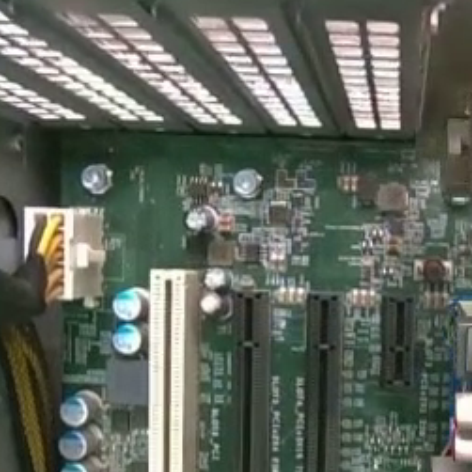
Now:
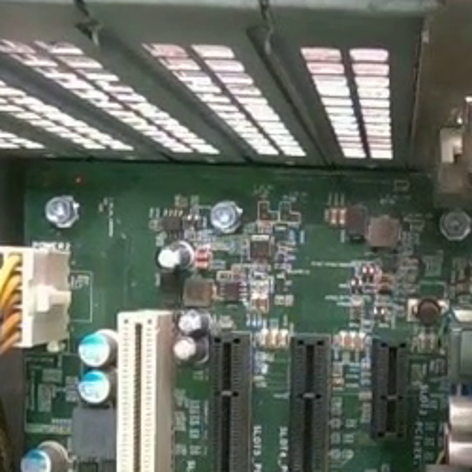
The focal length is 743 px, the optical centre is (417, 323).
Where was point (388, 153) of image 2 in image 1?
[396, 123]
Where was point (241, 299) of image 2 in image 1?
[261, 260]
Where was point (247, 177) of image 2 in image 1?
[266, 147]
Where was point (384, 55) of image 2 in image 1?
[395, 28]
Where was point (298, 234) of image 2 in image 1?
[313, 199]
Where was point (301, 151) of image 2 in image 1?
[318, 122]
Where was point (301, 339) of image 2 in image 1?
[316, 295]
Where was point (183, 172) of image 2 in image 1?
[207, 142]
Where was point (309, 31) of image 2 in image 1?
[333, 5]
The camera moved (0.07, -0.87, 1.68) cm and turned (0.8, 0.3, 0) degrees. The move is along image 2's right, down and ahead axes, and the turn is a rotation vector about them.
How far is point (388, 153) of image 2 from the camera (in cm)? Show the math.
In image 1: (396, 123)
Lens distortion: small
Without the rotation = (396, 123) rotated by (-0.8, -0.3, 0) degrees = (392, 134)
Parallax in y = 134 - 153 = -19 px
Pixels from centre = 134 - 323 = -189 px
Depth = (focal length * move down - pixels from centre * move ahead) / parallax = (743 * (-0.87) - (-189) * 1.68) / (-19) = (-646.41 - (-317.52)) / (-19) = -328.89 / (-19) = 17.3 cm
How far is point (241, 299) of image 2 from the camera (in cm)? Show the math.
In image 1: (261, 260)
Lens distortion: small
Without the rotation = (261, 260) rotated by (-0.8, -0.3, 0) degrees = (257, 270)
Parallax in y = 270 - 299 = -29 px
Pixels from centre = 270 - 323 = -53 px
Depth = (focal length * move down - pixels from centre * move ahead) / parallax = (743 * (-0.87) - (-53) * 1.68) / (-29) = (-646.41 - (-89.04)) / (-29) = -557.37 / (-29) = 19.2 cm
